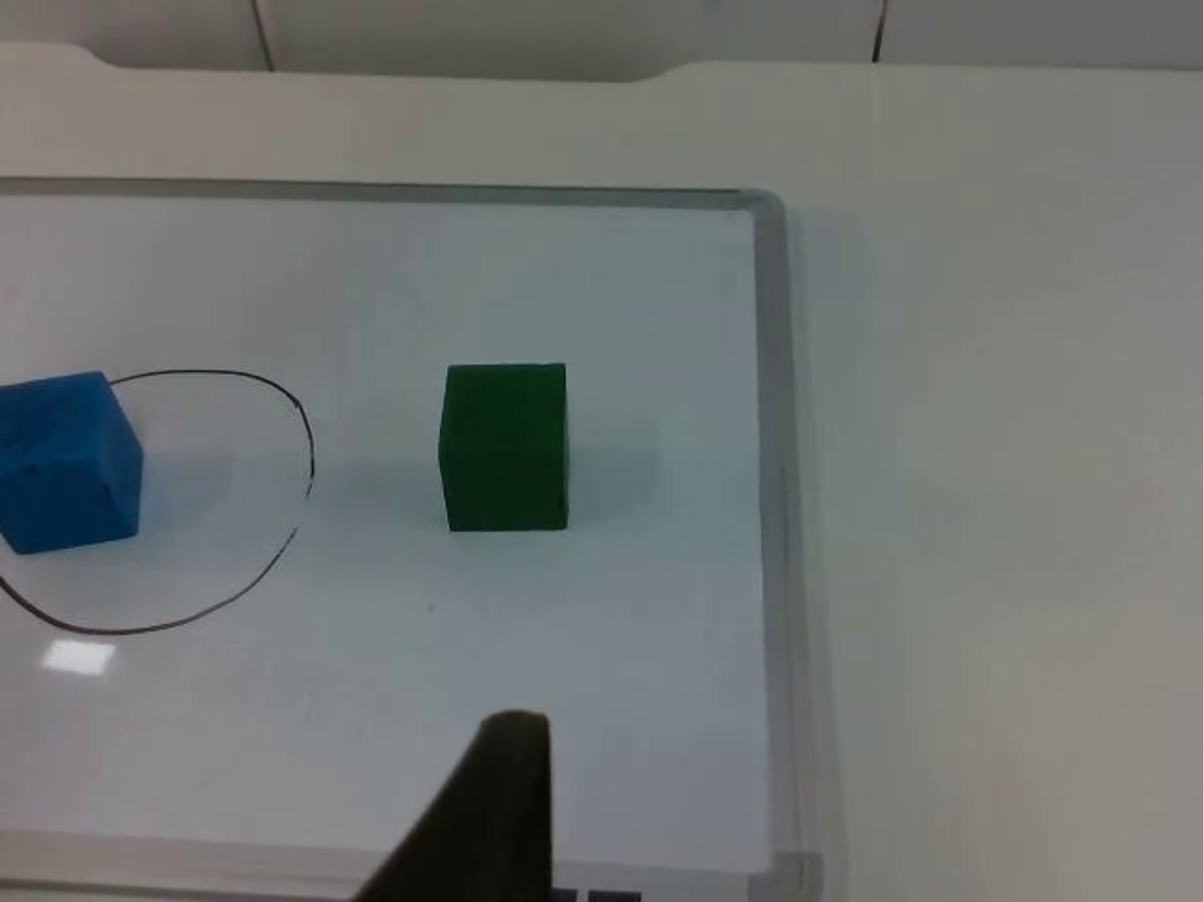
[request] Splitting the photo down the middle, which half would be safe to throw away if the drawn circle is needed, right or left?
[reply] right
[request] From the camera, which is not to the left of the other, the green cube at (502, 433) or the blue cube at (68, 442)?
[reply] the green cube
[request] If the drawn circle stays put and the green cube at (502, 433) is nudged so they separate, which way is the green cube at (502, 433) nudged, right or left, as the camera sees it?
[reply] right
[request] Is a small leftward camera yaw a good way to centre the blue cube at (68, 442)?
[reply] yes
